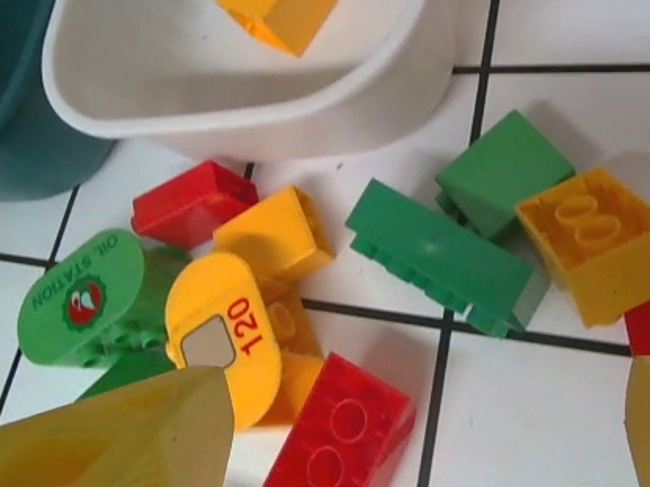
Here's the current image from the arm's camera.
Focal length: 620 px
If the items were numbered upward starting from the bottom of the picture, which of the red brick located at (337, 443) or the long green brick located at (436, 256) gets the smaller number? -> the red brick
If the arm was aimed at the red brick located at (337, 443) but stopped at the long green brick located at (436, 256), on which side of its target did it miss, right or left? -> right
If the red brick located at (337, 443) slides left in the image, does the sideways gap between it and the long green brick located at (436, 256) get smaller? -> no
